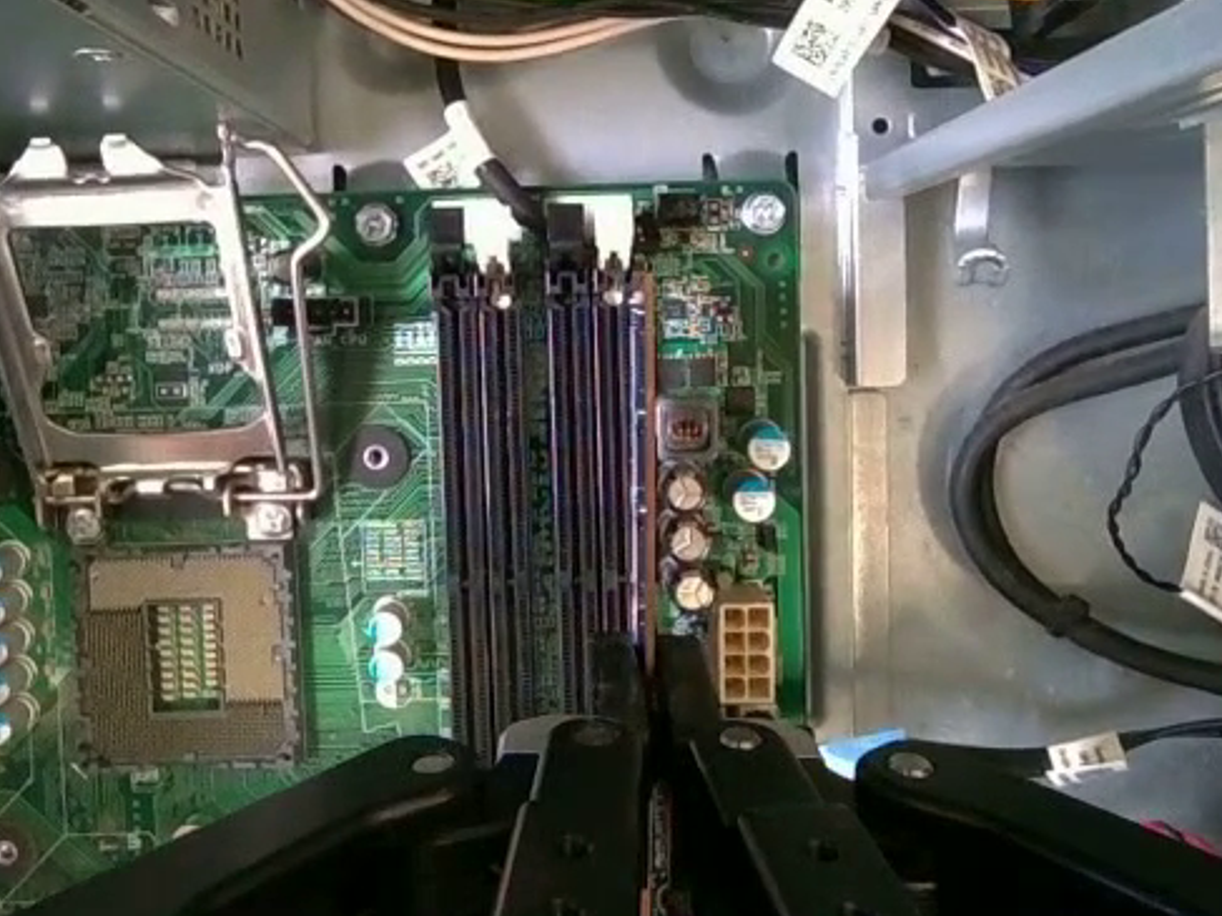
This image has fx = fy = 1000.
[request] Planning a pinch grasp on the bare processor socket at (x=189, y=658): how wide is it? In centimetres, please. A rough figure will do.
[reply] around 4 centimetres
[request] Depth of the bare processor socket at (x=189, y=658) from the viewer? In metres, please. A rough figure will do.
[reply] around 0.19 metres
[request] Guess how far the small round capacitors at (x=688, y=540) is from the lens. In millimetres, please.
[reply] around 177 millimetres
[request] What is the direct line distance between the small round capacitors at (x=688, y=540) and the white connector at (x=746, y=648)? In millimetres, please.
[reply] around 22 millimetres
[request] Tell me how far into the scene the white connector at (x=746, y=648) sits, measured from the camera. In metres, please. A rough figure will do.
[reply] around 0.18 metres
